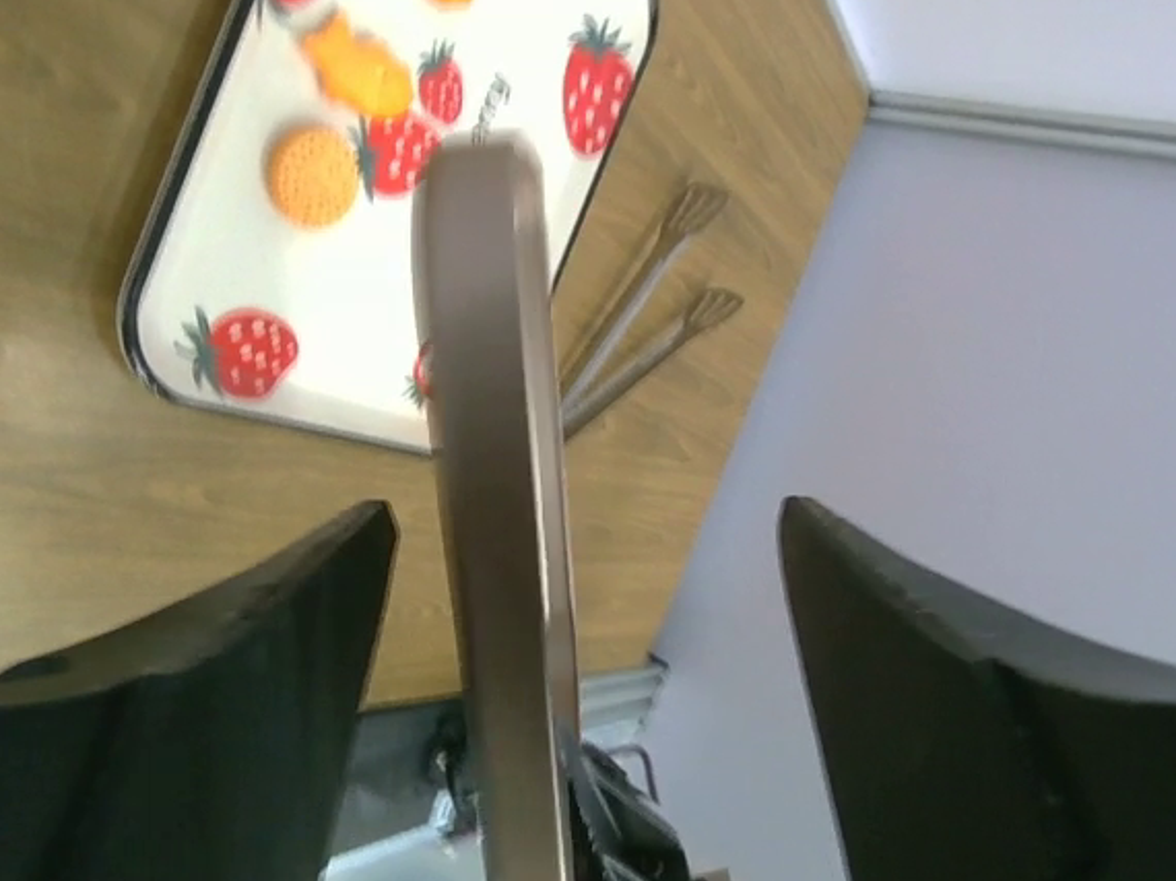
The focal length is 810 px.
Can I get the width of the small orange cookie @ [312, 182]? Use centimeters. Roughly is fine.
approx. 5 centimeters
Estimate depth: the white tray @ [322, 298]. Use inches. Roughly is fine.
approx. 17 inches
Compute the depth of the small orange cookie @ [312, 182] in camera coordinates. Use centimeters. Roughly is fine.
approx. 39 centimeters
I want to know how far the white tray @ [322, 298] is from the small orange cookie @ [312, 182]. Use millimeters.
approx. 65 millimeters
